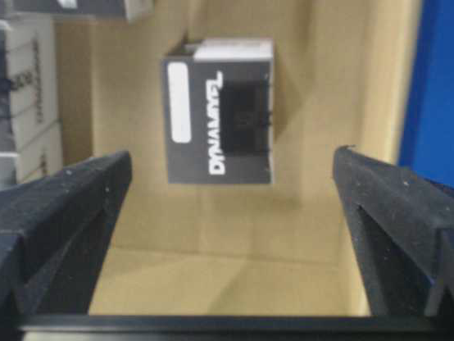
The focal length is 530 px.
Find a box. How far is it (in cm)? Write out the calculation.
Location: (218, 112)
Edge pixels: (163, 109), (271, 111)
Apparent size = sqrt((271 - 163)^2 + (111 - 109)^2) = 108 px
True size ≈ 4.8 cm
Depth = focal length * true size / apparent size = 530 * 4.8 / 108 = 23.6 cm
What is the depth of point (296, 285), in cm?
29.4
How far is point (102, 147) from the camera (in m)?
0.30
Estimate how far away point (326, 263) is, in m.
0.31
